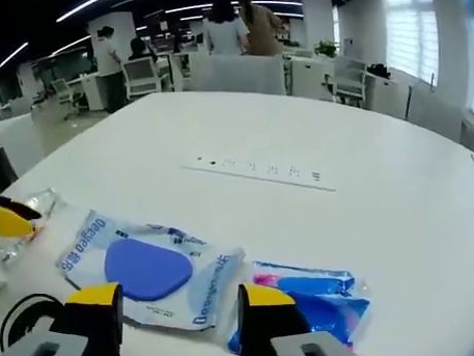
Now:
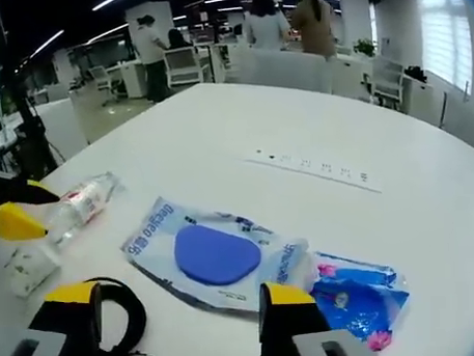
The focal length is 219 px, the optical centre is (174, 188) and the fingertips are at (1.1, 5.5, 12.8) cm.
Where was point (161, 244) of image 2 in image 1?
[92, 259]
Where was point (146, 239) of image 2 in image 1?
[78, 254]
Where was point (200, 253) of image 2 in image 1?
[130, 268]
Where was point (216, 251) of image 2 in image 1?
[145, 265]
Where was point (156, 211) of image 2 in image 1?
[88, 226]
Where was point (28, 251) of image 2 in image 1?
out of view
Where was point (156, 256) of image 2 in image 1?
[86, 272]
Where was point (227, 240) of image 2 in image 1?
[158, 253]
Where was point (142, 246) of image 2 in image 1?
[74, 262]
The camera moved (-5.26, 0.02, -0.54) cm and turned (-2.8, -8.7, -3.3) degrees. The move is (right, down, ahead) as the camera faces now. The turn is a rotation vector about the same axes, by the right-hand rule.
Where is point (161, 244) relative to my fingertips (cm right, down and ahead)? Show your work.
Match in image 1: (92, 259)
Lens distortion: too large to triangulate
Depth by eye ≈ 28.4 cm
Right of the camera ≈ -1.8 cm
Down from the camera ≈ 7.5 cm
From the fingertips = (right, down, depth) - fingertips = (-1.8, 7.5, 28.4) - (1.1, 5.5, 12.8) = (-2.9, 2.0, 15.6) cm
Would closing now pinch that exact spot? no
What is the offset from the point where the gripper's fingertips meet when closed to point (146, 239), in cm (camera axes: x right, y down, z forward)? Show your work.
Match in image 1: (78, 254)
Lens distortion: too large to triangulate
Depth by eye ≈ 28.5 cm
Right of the camera ≈ -3.7 cm
Down from the camera ≈ 6.8 cm
From the fingertips = (right, down, depth) - fingertips = (-3.7, 6.8, 28.5) - (1.1, 5.5, 12.8) = (-4.8, 1.3, 15.7) cm
Would closing now pinch that exact spot? no
